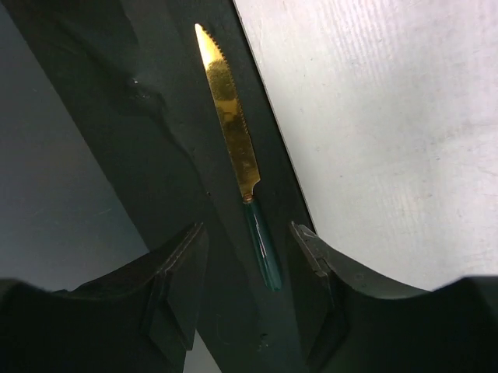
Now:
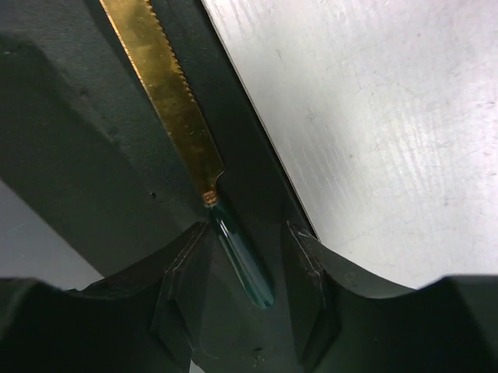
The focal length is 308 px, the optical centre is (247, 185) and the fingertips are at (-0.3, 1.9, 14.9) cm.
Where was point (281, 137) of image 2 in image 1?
[298, 161]
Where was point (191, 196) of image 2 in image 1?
[235, 195]
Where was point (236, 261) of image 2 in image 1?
[258, 248]
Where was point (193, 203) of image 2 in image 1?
[236, 200]
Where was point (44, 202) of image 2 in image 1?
[130, 194]
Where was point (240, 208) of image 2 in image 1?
[266, 208]
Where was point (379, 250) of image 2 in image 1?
[364, 246]
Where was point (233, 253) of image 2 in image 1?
[257, 241]
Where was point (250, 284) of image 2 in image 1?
[266, 268]
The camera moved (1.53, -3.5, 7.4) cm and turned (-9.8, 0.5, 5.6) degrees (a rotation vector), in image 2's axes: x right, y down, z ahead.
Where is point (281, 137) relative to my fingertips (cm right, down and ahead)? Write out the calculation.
In image 1: (298, 161)
Lens distortion: small
With the camera's turn undone = (298, 161) rotated by (9.8, -0.5, -5.6) degrees = (291, 102)
Parallax in y = 102 − 137 = -35 px
Pixels from centre = 102 − 185 = -83 px
Depth = (focal length × move down − pixels from centre × move ahead) / parallax = (308 × (-3.5) − (-83) × 7.4) / (-35) = (-1078 − (-614.2)) / (-35) = -463.8 / (-35) = 13.3 cm
Right of the camera = (x − centre x) × depth / focal length = (281 − 247) × 13.3 / 308 = 1.5 cm
Down from the camera = (y − centre y) × depth / focal length = (137 − 185) × 13.3 / 308 = -2.1 cm
Offset = (right, down, depth) − fingertips = (1.5, -2.1, 13.3) − (-0.3, 1.9, 14.9) = (1.8, -4.0, -1.6) cm
Between the fingers? no
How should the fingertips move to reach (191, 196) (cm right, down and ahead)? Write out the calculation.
In image 1: (235, 195)
Lens distortion: small
With the camera's turn undone = (235, 195) rotated by (9.8, -0.5, -5.6) degrees = (231, 143)
Parallax in y = 143 − 196 = -53 px
Pixels from centre = 143 − 185 = -42 px
Depth = (focal length × move down − pixels from centre × move ahead) / parallax = (308 × (-3.5) − (-42) × 7.4) / (-53) = (-1078 − (-310.8)) / (-53) = -767.2 / (-53) = 14.5 cm
Right of the camera = (x − centre x) × depth / focal length = (191 − 247) × 14.5 / 308 = -2.6 cm
Down from the camera = (y − centre y) × depth / focal length = (196 − 185) × 14.5 / 308 = 0.5 cm
Offset = (right, down, depth) − fingertips = (-2.6, 0.5, 14.5) − (-0.3, 1.9, 14.9) = (-2.3, -1.4, -0.4) cm
Between the fingers? maybe
